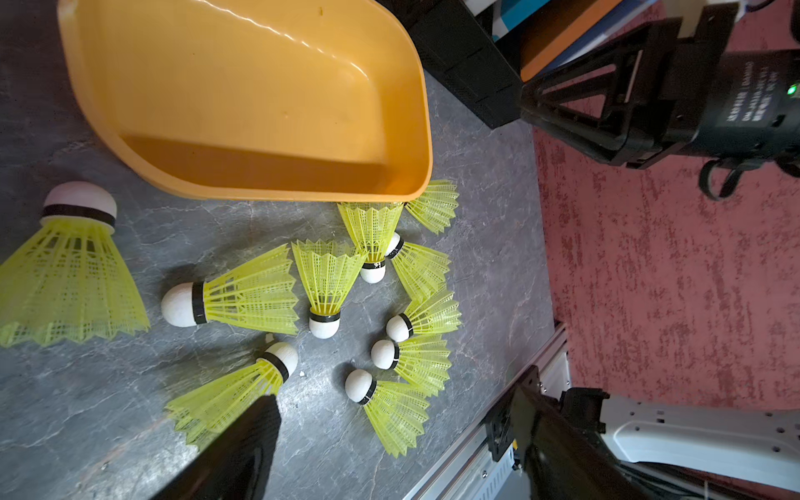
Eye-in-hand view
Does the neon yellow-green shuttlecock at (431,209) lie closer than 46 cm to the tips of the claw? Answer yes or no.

Yes.

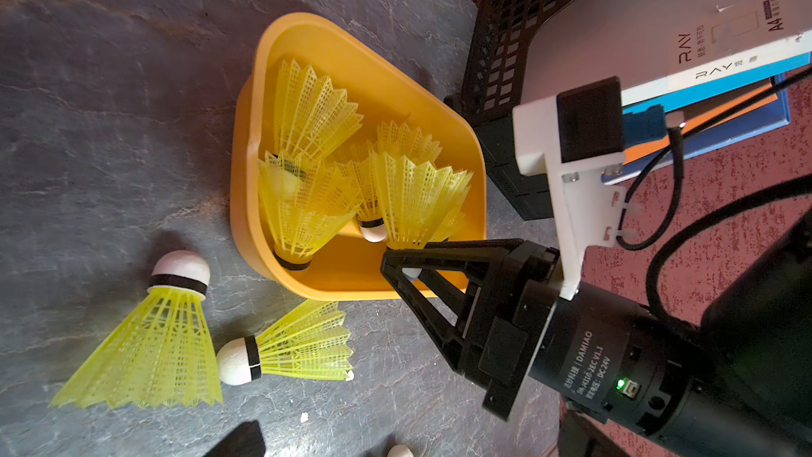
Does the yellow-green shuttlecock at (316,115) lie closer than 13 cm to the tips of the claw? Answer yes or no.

No.

